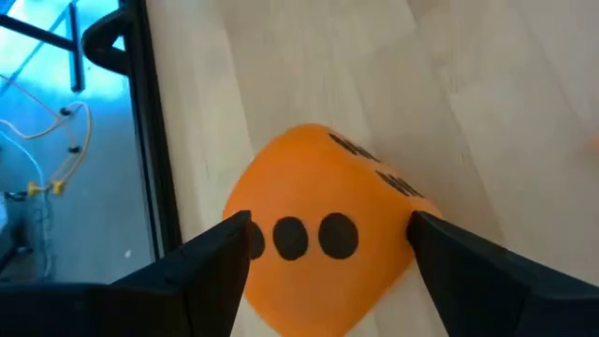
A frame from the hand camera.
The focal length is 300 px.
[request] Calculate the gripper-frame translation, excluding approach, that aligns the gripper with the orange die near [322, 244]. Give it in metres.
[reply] 0.002 left and 0.010 down
